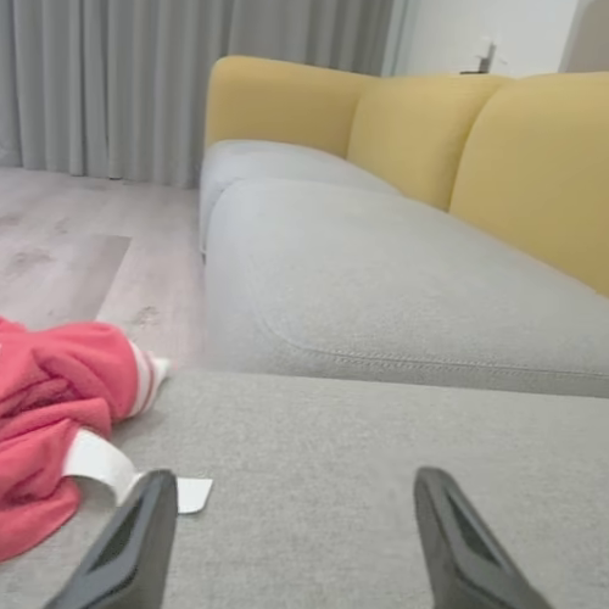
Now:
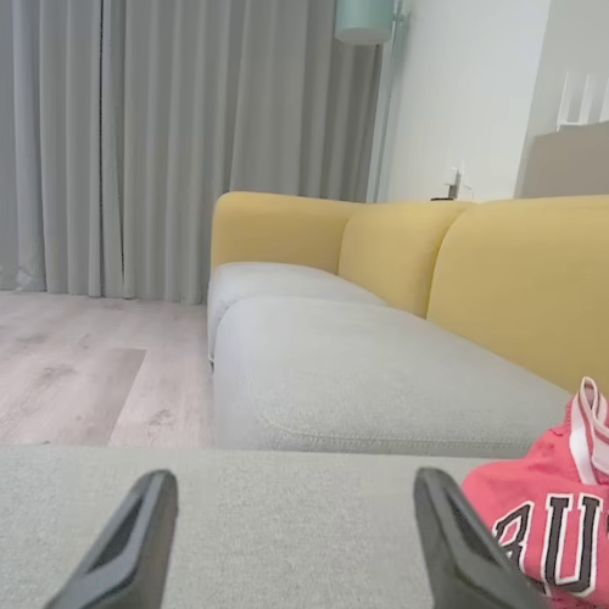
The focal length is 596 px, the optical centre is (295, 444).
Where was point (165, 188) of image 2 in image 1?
[155, 49]
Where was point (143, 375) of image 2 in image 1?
[126, 267]
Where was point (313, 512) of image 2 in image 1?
[347, 483]
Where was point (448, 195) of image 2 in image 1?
[480, 69]
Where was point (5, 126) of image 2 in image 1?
out of view
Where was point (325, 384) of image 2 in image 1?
[343, 286]
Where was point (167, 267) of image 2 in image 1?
[157, 144]
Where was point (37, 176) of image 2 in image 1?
[9, 28]
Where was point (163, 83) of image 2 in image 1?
out of view
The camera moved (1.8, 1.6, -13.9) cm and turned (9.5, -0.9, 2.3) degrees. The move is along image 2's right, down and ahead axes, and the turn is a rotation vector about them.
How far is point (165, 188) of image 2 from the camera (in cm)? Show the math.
In image 1: (155, 49)
Lens distortion: too large to triangulate
Depth ≈ 358.4 cm
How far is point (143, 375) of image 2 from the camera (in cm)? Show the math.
In image 1: (126, 267)
Lens distortion: small
Without the rotation = (126, 267) rotated by (-9.5, 0.9, -2.3) degrees = (137, 377)
Parallax in x = 137 - 143 = -6 px, too small to triangulate
Depth ≈ 211.4 cm
